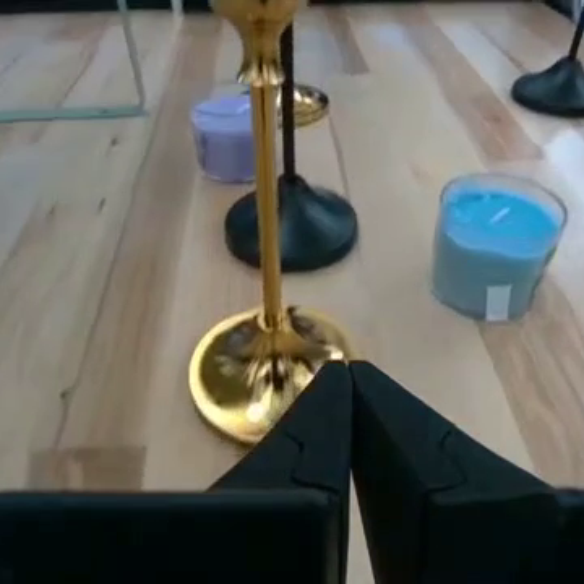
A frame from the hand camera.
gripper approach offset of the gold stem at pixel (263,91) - 4.7 cm.
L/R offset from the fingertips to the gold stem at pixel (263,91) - 2.0 cm to the left.
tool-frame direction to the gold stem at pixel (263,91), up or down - Up.
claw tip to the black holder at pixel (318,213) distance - 17.0 cm.
